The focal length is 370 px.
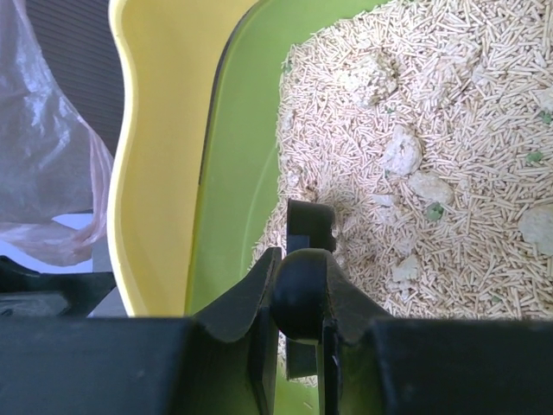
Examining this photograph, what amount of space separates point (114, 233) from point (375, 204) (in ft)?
0.50

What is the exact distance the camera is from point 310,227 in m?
0.20

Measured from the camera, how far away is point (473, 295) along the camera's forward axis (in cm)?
18.4

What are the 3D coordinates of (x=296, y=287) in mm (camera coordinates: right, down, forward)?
(6, 23, 107)

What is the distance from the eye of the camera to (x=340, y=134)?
0.25m

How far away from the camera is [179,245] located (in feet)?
0.82

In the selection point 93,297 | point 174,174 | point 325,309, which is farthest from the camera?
point 93,297

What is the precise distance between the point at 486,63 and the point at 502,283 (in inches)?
4.24

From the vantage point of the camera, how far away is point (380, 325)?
3.8 centimetres

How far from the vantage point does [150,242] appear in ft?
0.76

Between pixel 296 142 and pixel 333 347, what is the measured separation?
223mm

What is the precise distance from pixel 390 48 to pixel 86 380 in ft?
0.75

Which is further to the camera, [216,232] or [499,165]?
[216,232]

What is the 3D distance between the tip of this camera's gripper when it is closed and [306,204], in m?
0.06

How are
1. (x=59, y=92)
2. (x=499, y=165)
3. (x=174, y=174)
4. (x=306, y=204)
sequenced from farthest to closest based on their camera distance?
(x=59, y=92) → (x=174, y=174) → (x=306, y=204) → (x=499, y=165)

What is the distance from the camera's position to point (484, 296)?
180mm

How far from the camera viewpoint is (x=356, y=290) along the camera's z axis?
0.10 meters

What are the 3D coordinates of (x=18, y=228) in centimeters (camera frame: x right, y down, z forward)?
(-21.1, 1.7, 32.1)

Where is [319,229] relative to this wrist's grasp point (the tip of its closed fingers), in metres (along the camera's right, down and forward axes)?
(0.015, -0.008, 0.051)

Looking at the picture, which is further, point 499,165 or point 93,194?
point 93,194

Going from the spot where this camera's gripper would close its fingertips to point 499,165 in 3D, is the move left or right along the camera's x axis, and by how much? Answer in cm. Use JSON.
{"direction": "right", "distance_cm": 9.9}

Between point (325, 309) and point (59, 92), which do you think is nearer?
point (325, 309)

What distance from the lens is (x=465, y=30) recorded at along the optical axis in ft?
0.59

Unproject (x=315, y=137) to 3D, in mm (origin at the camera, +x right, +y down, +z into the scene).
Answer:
(28, -50, 266)

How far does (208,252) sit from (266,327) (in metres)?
0.18

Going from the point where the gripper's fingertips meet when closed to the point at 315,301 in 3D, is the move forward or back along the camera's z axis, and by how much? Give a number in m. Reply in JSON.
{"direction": "back", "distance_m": 0.044}

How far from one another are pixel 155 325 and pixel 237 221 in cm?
25.2
